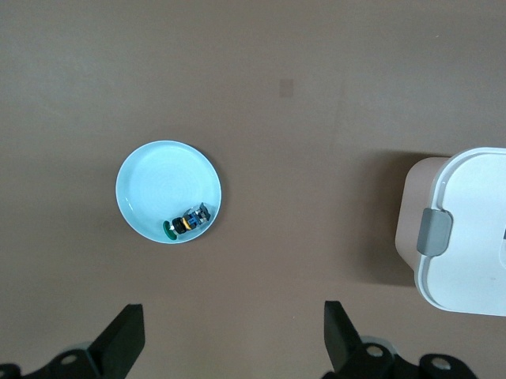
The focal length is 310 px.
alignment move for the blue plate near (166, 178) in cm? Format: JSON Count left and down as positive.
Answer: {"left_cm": 14.8, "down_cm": -5.5}
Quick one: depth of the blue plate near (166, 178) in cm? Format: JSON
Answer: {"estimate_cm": 54.2}
